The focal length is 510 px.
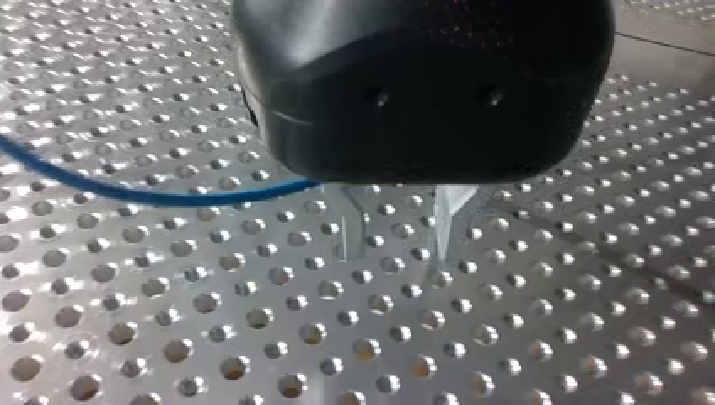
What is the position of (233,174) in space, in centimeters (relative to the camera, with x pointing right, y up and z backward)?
(-5.8, 2.0, -22.9)

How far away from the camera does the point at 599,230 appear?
0.763 ft

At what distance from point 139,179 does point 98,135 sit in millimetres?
39

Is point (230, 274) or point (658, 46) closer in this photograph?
point (230, 274)

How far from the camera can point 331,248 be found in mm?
205

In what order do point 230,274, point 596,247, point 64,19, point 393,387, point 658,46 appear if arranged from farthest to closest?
1. point 658,46
2. point 64,19
3. point 596,247
4. point 230,274
5. point 393,387

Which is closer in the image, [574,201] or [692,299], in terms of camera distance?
[692,299]

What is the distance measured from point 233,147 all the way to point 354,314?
0.107 meters

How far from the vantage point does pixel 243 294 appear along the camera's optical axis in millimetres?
188

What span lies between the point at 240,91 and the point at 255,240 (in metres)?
0.100

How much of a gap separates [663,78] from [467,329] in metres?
0.271

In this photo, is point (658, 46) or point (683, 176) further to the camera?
point (658, 46)

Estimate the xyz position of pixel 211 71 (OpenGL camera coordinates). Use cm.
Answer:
(-8.5, 8.2, -28.7)

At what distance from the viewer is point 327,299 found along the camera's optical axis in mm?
189

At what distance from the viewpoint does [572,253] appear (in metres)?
0.220

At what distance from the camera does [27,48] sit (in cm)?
27.4

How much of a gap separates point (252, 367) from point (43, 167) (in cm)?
13.0

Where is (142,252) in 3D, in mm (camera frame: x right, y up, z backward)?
(-83, -13, -193)

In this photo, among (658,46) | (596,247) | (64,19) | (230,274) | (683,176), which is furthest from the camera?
(658,46)

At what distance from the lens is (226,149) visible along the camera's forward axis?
242mm

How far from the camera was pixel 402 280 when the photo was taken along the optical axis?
0.198 m

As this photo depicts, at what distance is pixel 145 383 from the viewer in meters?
0.160

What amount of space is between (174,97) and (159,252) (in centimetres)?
10.6
